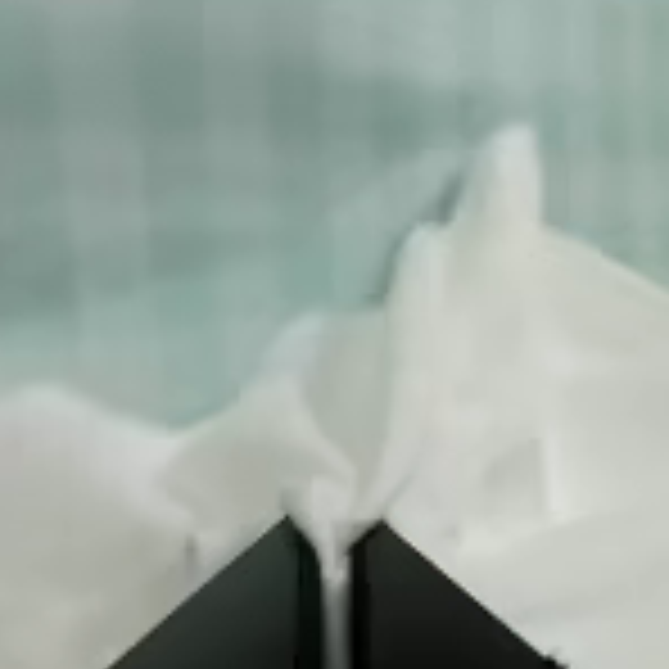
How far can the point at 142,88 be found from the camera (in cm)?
48.3

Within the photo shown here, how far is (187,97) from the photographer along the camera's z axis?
0.495m

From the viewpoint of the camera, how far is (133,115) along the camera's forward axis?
479mm

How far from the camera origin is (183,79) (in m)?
0.495

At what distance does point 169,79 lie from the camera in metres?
0.491

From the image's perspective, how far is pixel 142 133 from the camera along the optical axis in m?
0.481
